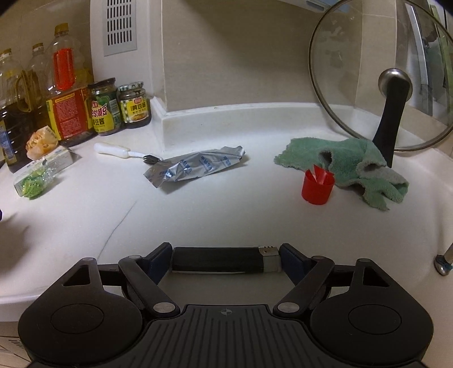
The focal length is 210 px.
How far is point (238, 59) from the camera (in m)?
0.290
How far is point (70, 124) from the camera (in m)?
0.351
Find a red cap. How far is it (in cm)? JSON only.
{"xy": [317, 188], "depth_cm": 21.1}
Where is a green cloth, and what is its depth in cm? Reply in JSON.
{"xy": [354, 167], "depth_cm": 24.6}
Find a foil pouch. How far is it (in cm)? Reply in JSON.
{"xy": [195, 168], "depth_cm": 25.1}
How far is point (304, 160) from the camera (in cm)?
28.6
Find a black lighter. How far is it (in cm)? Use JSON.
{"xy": [221, 262], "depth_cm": 14.9}
